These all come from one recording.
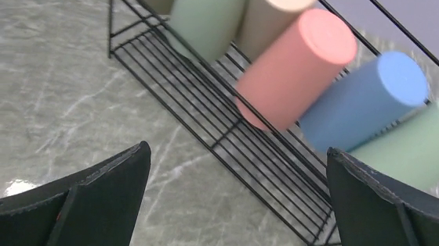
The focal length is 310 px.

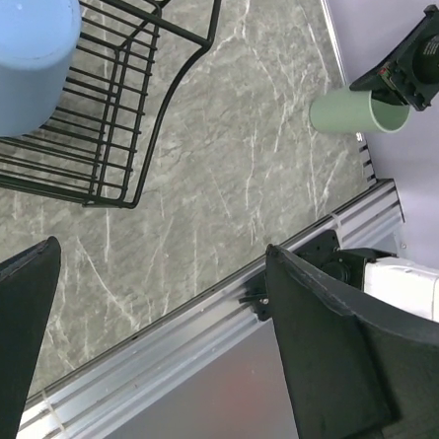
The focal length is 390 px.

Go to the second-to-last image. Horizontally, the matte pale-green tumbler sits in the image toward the right.
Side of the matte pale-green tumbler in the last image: right.
